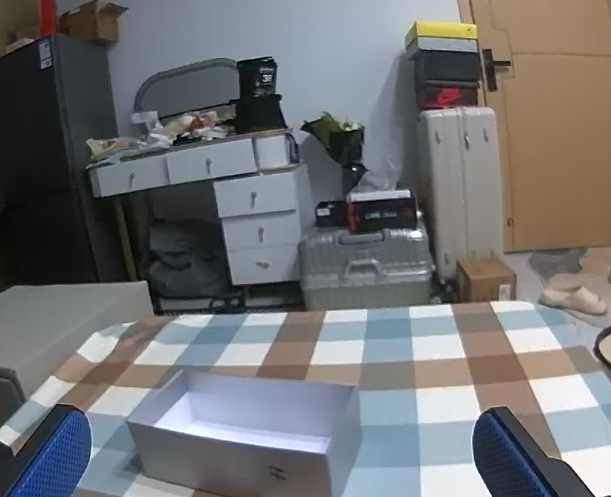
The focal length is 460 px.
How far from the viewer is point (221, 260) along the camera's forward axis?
2146mm

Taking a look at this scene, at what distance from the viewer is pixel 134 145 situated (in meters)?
1.987

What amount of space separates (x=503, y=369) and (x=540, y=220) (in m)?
1.956

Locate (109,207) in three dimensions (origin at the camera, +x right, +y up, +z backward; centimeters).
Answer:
(-98.2, 21.7, -215.9)

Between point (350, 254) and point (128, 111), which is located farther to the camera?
point (128, 111)

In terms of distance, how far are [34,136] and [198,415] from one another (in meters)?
2.029

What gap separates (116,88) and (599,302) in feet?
8.260

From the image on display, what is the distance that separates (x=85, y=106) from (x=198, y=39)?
2.194 ft

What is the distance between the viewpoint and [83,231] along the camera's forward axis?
200.0cm

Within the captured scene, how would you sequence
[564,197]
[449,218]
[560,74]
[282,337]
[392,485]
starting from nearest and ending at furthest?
[392,485], [282,337], [449,218], [560,74], [564,197]

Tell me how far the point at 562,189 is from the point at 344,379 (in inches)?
81.49

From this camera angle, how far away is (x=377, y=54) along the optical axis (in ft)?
6.739

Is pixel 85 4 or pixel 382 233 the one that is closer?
pixel 382 233

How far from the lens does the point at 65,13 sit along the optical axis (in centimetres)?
206.7

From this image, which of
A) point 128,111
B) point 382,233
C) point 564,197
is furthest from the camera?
point 128,111

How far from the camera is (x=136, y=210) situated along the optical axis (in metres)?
2.362

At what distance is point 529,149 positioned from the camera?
81.00 inches

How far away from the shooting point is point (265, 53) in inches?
83.77

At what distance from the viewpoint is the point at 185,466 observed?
1.127ft

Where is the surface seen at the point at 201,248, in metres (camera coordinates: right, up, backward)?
(-0.496, 0.000, -2.164)

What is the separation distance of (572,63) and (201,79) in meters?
1.877

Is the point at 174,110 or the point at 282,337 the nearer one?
the point at 282,337

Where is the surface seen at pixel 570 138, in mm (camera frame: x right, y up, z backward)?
(1341, 570, -2001)
